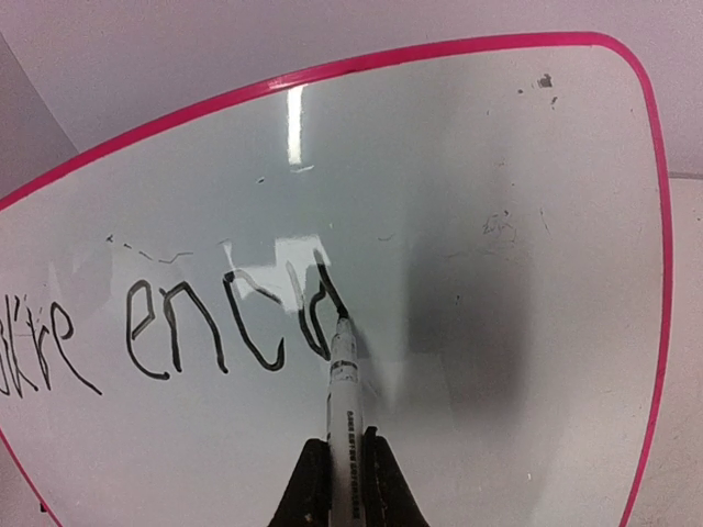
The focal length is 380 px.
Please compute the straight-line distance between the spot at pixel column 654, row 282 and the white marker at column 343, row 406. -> 0.135 m.
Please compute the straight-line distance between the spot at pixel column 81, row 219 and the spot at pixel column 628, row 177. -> 0.226 m.
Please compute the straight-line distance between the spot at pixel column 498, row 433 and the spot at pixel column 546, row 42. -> 0.155 m.
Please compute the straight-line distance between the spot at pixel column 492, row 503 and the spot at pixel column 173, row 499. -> 0.169 m.
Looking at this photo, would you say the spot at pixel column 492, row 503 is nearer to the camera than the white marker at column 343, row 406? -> No.
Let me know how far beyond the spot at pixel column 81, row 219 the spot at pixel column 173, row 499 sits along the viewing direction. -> 0.029 m.
